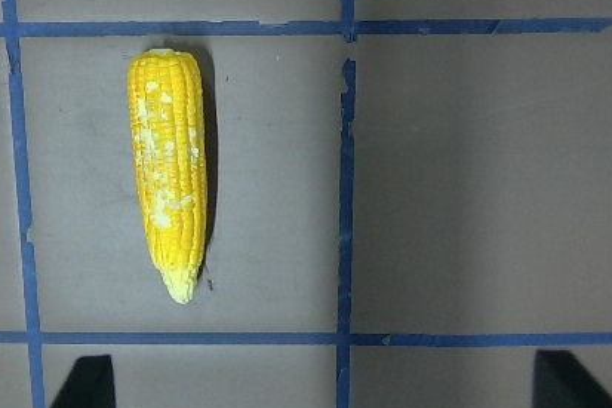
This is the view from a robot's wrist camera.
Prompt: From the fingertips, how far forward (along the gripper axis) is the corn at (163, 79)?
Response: 29.8 centimetres along the approach axis.

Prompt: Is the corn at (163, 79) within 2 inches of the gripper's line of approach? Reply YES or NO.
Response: NO

